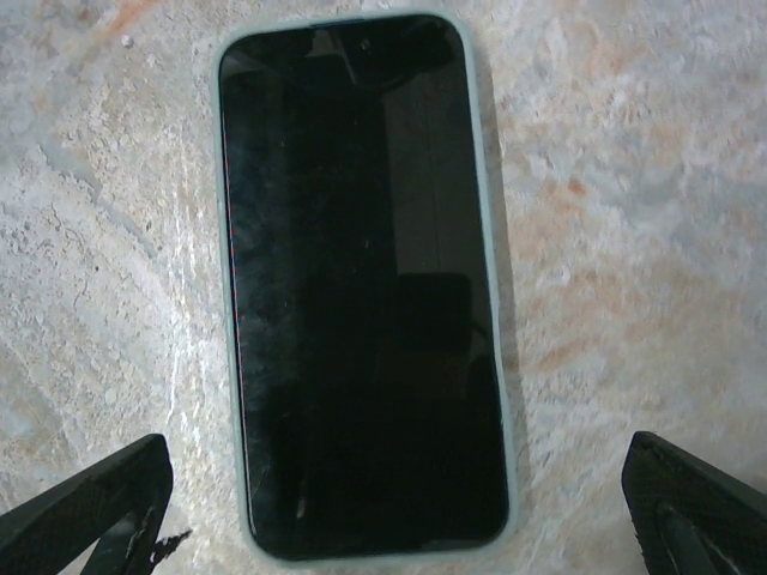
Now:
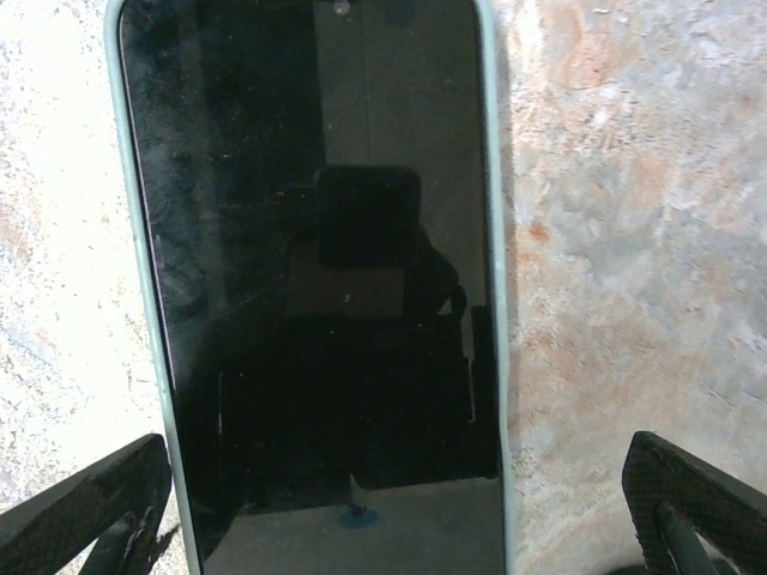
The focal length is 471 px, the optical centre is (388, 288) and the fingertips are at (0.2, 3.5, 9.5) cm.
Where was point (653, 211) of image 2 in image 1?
[675, 168]
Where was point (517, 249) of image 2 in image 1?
[559, 201]
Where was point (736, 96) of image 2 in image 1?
[736, 75]
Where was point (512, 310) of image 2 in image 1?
[558, 253]
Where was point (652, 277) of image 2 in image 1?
[682, 222]
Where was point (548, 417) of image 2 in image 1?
[599, 345]
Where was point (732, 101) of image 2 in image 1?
[734, 79]
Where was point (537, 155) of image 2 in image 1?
[569, 128]
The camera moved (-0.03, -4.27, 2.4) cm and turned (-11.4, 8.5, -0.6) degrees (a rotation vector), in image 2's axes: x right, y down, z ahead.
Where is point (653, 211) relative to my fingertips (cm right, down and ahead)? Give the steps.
In image 1: (675, 168)
Lens distortion: small
With the camera's turn undone = (675, 168) rotated by (11.4, -8.5, 0.6) degrees = (604, 78)
Parallax in y = 78 − 211 = -133 px
Pixels from centre = 78 − 288 = -210 px
Depth = (focal length × move down − pixels from centre × move ahead) ÷ parallax = (471 × (-4.27) − (-210) × 2.4) ÷ (-133) = (-2011.17 − (-504)) ÷ (-133) = -1507.17 ÷ (-133) = 11.3 cm
Right of the camera = (x − centre x) × depth ÷ focal length = (653 − 388) × 11.3 ÷ 471 = 6.4 cm
Down from the camera = (y − centre y) × depth ÷ focal length = (211 − 288) × 11.3 ÷ 471 = -1.8 cm
From the fingertips = (right, down, depth) − fingertips = (6.4, -1.8, 11.3) − (0.2, 3.5, 9.5) = (6.2, -5.3, 1.8) cm
If I closed now, would that point be between the fingertips? no
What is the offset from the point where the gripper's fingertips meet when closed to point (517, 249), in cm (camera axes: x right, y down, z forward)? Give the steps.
In image 1: (559, 201)
Lens distortion: small
With the camera's turn undone = (559, 201) rotated by (11.4, -8.5, 0.6) degrees = (492, 106)
Parallax in y = 106 − 249 = -143 px
Pixels from centre = 106 − 288 = -182 px
Depth = (focal length × move down − pixels from centre × move ahead) ÷ parallax = (471 × (-4.27) − (-182) × 2.4) ÷ (-143) = (-2011.17 − (-436.8)) ÷ (-143) = -1574.37 ÷ (-143) = 11.0 cm
Right of the camera = (x − centre x) × depth ÷ focal length = (517 − 388) × 11.0 ÷ 471 = 3.0 cm
Down from the camera = (y − centre y) × depth ÷ focal length = (249 − 288) × 11.0 ÷ 471 = -0.9 cm
From the fingertips = (right, down, depth) − fingertips = (3.0, -0.9, 11.0) − (0.2, 3.5, 9.5) = (2.8, -4.4, 1.5) cm
If I closed now, would that point be between the fingertips? no
